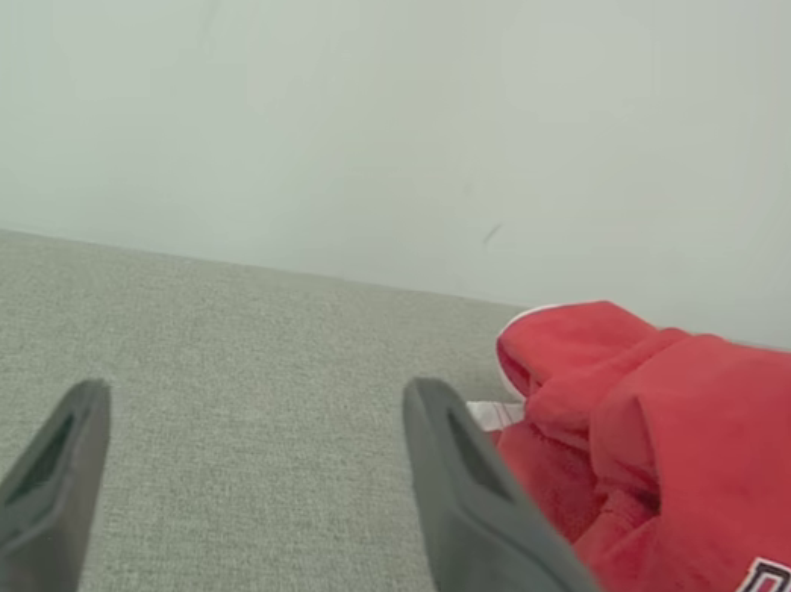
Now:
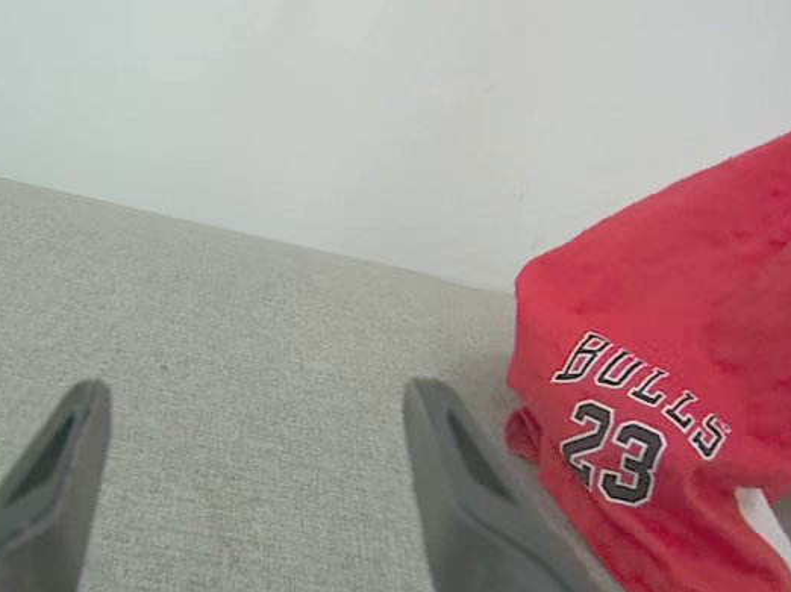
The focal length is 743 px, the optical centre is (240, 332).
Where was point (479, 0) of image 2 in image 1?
out of view
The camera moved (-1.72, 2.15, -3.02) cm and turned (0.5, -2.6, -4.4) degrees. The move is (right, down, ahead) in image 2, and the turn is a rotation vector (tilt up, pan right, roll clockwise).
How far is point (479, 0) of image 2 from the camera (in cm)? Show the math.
In image 1: out of view, so can't triangulate
Depth ≈ 55.2 cm
